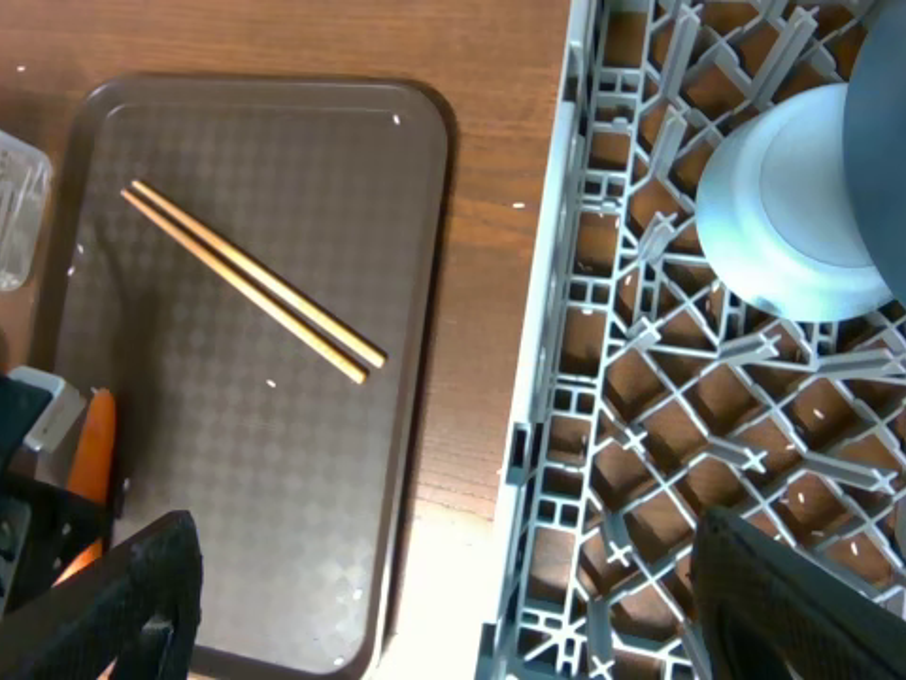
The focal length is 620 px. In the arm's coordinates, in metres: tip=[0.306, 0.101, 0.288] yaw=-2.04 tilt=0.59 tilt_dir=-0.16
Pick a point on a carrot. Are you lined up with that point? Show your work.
Carrot: pixel (91, 439)
Going straight down, the gripper lands at: (547, 453)
Offset right in the picture ~ -0.313 m
Offset up in the picture ~ 0.005 m
Picture right, in the arm's axes = (cos(yaw), sin(yaw)) = (cos(-2.04), sin(-2.04)) = (-0.452, -0.892)
Picture up, in the arm's axes = (-sin(yaw), cos(yaw)) = (0.892, -0.452)
Move = offset right * picture right + offset up * picture up = -0.313 * (-0.452, -0.892) + 0.005 * (0.892, -0.452) = (0.146, 0.277) m
Goal = tip + move = (0.306, 0.101) + (0.146, 0.277) = (0.452, 0.378) m
Length of the move = sqrt(0.146**2 + 0.277**2) = 0.313 m
Lined up (within 0.02 m)? 0.313 >= 0.02, so no
